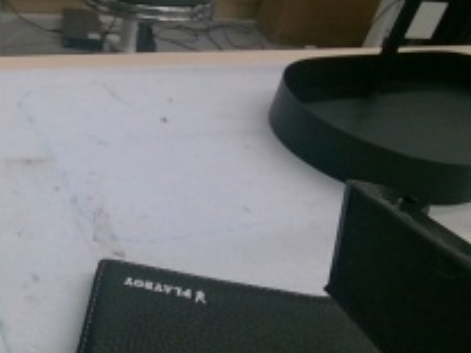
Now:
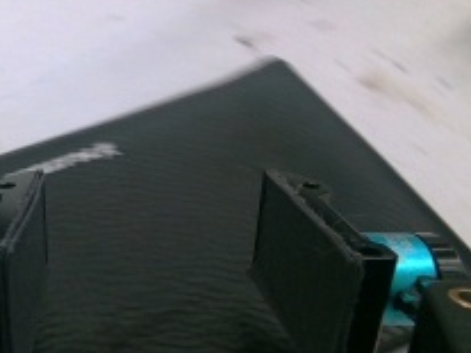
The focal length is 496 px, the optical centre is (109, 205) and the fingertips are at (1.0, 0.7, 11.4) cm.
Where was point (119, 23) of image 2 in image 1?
[248, 215]
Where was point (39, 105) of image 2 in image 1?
[173, 256]
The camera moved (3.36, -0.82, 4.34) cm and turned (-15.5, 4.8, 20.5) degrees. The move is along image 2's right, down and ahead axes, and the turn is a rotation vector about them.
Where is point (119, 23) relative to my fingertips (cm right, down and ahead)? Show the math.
Same point in image 1: (248, 215)
Lens distortion: small
Corrected for the turn = (248, 215) rotated by (15.5, -4.8, -20.5) degrees = (180, 38)
Parallax in x = 180 - 119 = 61 px
Pixels from centre = 180 - 109 = 71 px
Depth = (focal length * move right - pixels from centre * move ahead) / parallax = (496 * 3.36 - 71 * 4.34) / 61 = (1666.56 - 308.14) / 61 = 1358.42 / 61 = 22.3 cm
Right of the camera = (x - centre x) * depth / focal length = (119 - 109) * 22.3 / 496 = 0.4 cm
Down from the camera = (y - centre y) * depth / focal length = (23 - 205) * 22.3 / 496 = -8.2 cm
From the fingertips = (right, down, depth) - fingertips = (0.4, -8.2, 22.3) - (1.0, 0.7, 11.4) = (-0.6, -8.9, 10.9) cm
Is that point where the fingertips would close? no
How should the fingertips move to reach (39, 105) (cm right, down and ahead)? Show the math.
Same point in image 1: (173, 256)
Lens distortion: small
Corrected for the turn = (173, 256) rotated by (15.5, -4.8, -20.5) degrees = (122, 105)
Parallax in x = 122 - 39 = 83 px
Pixels from centre = 122 - 109 = 13 px
Depth = (focal length * move right - pixels from centre * move ahead) / parallax = (496 * 3.36 - 13 * 4.34) / 83 = (1666.56 - 56.42) / 83 = 1610.14 / 83 = 19.4 cm
Right of the camera = (x - centre x) * depth / focal length = (39 - 109) * 19.4 / 496 = -2.7 cm
Down from the camera = (y - centre y) * depth / focal length = (105 - 205) * 19.4 / 496 = -3.9 cm
From the fingertips = (right, down, depth) - fingertips = (-2.7, -3.9, 19.4) - (1.0, 0.7, 11.4) = (-3.7, -4.6, 8.0) cm
Is that point where the fingertips would close? no
